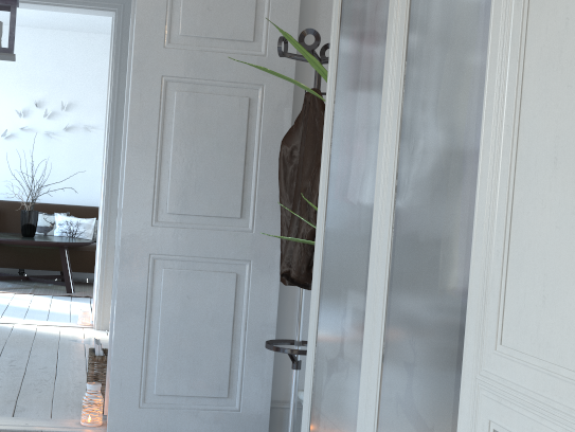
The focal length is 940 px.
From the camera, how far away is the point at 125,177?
12.2 feet

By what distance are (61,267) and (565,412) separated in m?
8.90

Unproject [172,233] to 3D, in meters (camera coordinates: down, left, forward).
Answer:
(0.07, 0.47, 3.77)

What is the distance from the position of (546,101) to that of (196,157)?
2627mm

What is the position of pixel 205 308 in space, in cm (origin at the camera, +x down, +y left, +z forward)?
(38, 33, 381)

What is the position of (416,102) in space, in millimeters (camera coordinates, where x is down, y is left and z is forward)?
(-470, -529, 3957)

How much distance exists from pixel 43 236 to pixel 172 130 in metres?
6.18

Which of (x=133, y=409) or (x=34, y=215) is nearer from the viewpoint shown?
(x=133, y=409)

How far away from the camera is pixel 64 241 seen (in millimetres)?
8881

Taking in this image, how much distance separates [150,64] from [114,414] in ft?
4.66

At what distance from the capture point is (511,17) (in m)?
1.36

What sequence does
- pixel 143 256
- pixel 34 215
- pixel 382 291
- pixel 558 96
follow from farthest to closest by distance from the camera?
pixel 34 215
pixel 143 256
pixel 382 291
pixel 558 96

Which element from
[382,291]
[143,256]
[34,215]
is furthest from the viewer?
[34,215]

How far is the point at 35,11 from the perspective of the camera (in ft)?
31.1

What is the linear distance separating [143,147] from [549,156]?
105 inches

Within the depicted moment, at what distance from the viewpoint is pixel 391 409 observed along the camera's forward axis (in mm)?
3746

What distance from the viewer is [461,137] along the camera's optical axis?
360 centimetres

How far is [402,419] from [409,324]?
1.29 feet

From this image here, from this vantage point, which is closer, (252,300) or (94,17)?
(252,300)

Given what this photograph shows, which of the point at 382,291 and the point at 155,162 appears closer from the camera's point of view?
the point at 382,291

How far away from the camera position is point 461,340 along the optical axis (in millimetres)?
3743

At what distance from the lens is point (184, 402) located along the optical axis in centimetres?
381

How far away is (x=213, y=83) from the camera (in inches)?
149
